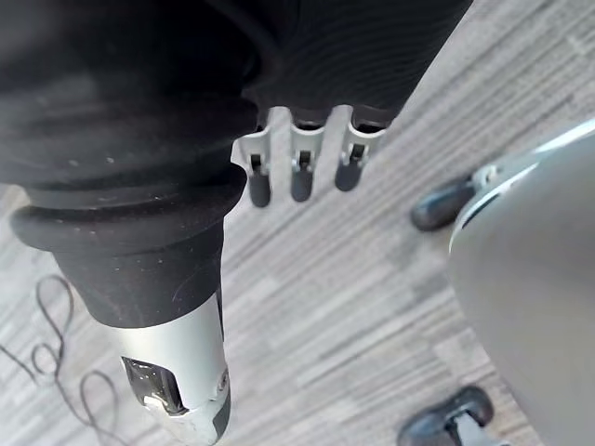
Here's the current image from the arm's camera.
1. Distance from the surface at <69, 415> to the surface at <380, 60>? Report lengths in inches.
Around 47.6 inches.
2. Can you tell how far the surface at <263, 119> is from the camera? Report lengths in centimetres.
14.5 centimetres or so.
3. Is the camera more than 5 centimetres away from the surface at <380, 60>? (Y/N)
Y.
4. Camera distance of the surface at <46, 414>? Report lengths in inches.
About 34.7 inches from the camera.
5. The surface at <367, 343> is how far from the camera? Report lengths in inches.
Around 22.3 inches.
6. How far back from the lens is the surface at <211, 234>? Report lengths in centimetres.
The surface at <211, 234> sits about 6.5 centimetres away.
